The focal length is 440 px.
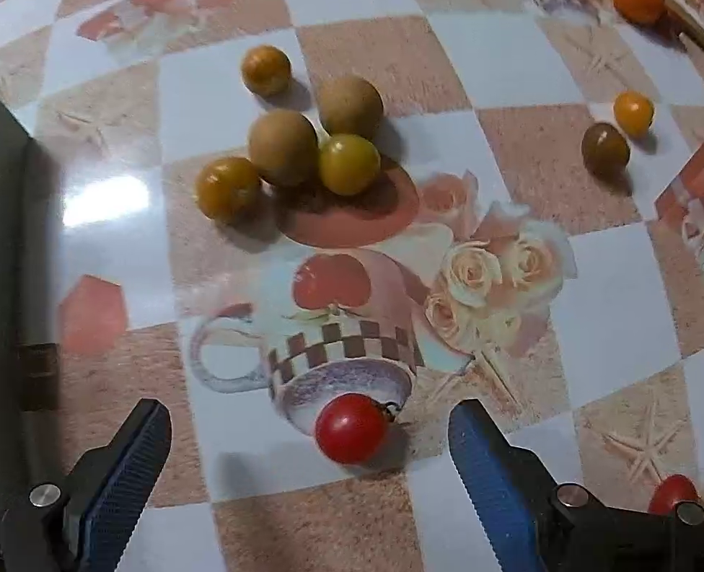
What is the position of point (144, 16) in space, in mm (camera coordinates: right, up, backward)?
(-105, 142, -183)

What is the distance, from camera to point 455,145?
17.1cm

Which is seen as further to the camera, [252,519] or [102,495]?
[252,519]

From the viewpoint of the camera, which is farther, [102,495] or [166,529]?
[166,529]

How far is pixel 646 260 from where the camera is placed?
165mm

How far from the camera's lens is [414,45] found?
0.606ft

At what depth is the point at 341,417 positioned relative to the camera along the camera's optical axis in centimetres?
12.4

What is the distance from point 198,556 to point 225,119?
0.166m

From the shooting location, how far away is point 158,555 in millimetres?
123

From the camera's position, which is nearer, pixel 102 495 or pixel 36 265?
pixel 102 495

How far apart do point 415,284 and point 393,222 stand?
0.079 feet

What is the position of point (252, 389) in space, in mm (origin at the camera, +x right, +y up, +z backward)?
(-33, -34, -141)

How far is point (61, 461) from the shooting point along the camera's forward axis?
0.418 ft

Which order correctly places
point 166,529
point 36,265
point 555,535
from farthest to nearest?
1. point 36,265
2. point 166,529
3. point 555,535

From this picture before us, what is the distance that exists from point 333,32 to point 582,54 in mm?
135

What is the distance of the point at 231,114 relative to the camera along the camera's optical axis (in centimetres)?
16.8

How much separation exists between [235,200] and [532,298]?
111 millimetres

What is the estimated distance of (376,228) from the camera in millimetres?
159

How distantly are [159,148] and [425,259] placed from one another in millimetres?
114

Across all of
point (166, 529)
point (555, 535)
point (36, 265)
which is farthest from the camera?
point (36, 265)

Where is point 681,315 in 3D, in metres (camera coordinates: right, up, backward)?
(0.149, -0.013, -0.159)

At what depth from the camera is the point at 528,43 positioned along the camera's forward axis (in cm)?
19.3

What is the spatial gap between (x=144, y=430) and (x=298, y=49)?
16.8 centimetres
